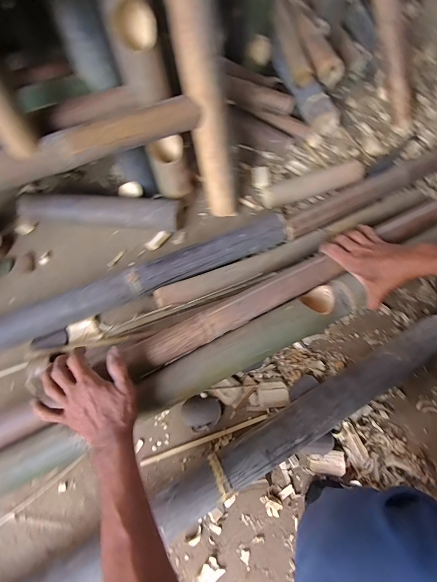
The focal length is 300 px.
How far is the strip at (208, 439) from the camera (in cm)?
53.1
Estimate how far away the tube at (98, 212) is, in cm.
69.0
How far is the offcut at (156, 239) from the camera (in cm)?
70.0
